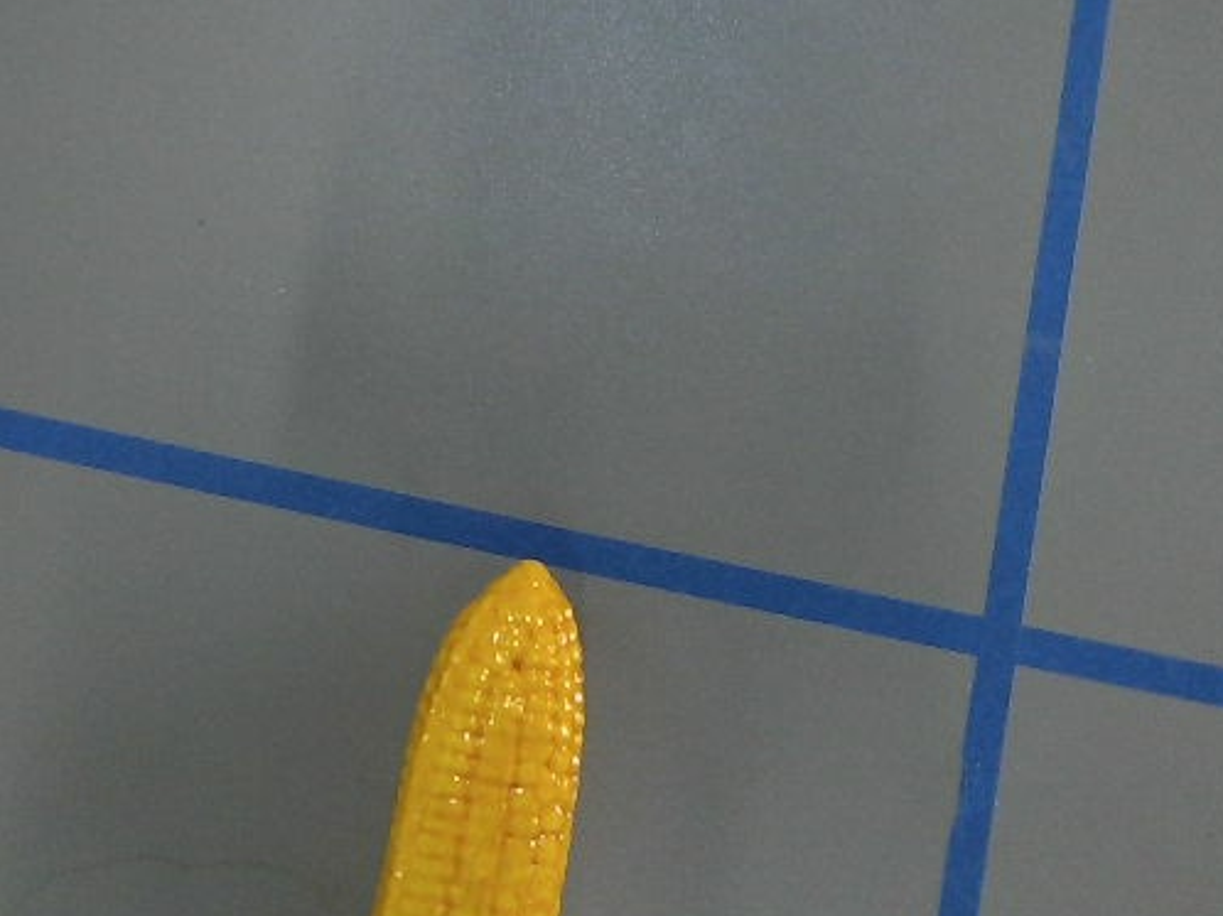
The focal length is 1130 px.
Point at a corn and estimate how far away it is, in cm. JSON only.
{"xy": [485, 811], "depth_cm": 24.3}
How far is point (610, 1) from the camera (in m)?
0.308
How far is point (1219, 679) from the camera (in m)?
0.290
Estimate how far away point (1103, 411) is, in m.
0.298
